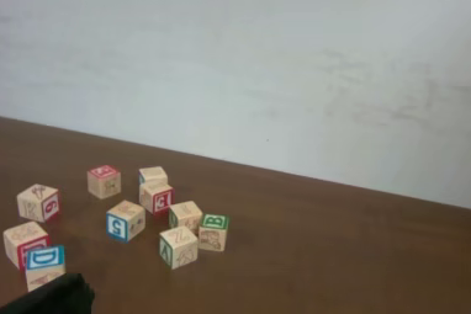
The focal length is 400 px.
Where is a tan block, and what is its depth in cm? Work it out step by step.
Pixel: (104, 176)
Edges: (88, 182), (120, 182)
Size in the image = 120 - 88 = 32 px
Real size: about 4.0 cm
Distance from the camera = focal length * real size / size in the image = 400 * 4.0 / 32 = 50.0 cm
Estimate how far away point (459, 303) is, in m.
0.442
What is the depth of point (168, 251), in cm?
42.3
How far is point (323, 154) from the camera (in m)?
0.649
